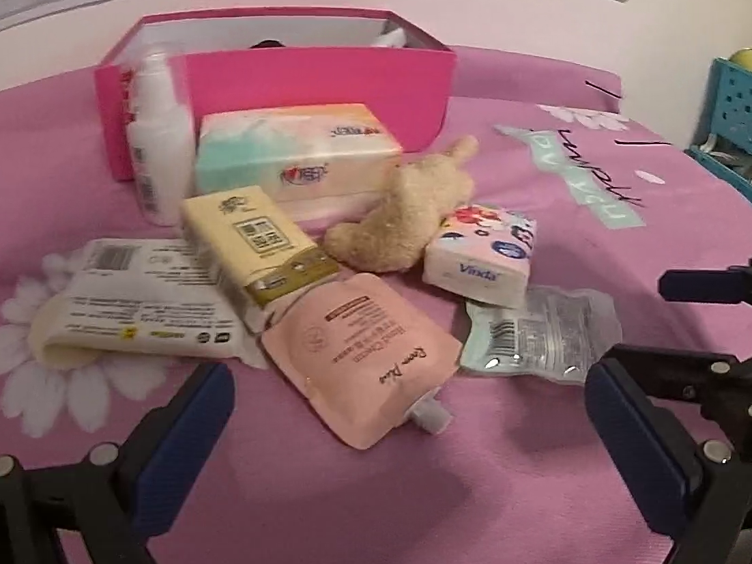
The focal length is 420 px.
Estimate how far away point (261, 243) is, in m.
0.19
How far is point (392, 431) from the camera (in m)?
0.16
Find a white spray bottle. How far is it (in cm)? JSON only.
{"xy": [155, 145], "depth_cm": 21.2}
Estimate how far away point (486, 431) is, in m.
0.17
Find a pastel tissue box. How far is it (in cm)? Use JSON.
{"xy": [295, 151], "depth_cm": 23.1}
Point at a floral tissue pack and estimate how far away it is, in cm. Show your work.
Location: (480, 254)
Edges: (430, 242), (530, 265)
Apparent span = √((530 − 430)² + (265 − 242)²) = 103 px
Actual span ≈ 5.1 cm
Depth = focal length × actual span ÷ apparent span = 420 × 5.1 ÷ 103 = 20.8 cm
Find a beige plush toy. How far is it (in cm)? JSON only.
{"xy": [405, 220], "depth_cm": 19.9}
